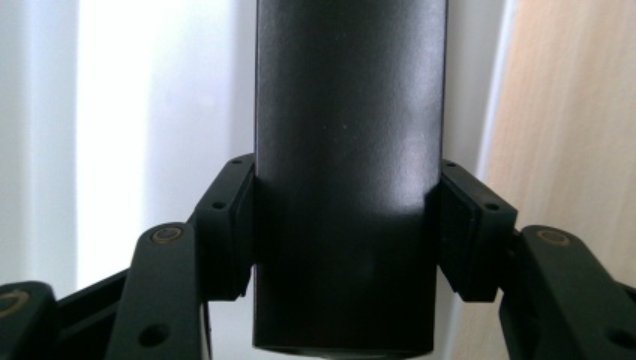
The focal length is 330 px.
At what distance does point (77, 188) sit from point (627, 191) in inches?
9.85

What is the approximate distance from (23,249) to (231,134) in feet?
0.384

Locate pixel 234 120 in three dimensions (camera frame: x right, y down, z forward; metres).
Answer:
(-0.038, -0.027, 0.147)

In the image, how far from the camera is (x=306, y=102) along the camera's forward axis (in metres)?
0.093

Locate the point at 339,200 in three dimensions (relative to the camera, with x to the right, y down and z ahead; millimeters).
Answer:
(6, 6, 92)

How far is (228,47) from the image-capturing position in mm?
143

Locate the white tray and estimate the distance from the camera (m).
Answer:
(135, 113), 0.149 m

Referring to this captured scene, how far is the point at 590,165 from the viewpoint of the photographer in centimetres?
14.0

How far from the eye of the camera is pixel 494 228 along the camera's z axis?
75 mm

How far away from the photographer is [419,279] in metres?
0.090

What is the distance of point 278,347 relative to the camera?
92 millimetres

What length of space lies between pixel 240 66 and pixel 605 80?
0.508 feet

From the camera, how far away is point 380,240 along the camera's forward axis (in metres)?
0.091

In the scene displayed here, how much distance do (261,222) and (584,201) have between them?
0.463ft

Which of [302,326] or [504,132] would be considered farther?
[504,132]

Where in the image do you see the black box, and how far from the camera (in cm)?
[345,173], 9.2 cm

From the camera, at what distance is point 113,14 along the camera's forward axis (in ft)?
0.474

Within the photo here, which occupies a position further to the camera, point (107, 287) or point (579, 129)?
point (579, 129)

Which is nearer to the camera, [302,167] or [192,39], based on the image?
[302,167]
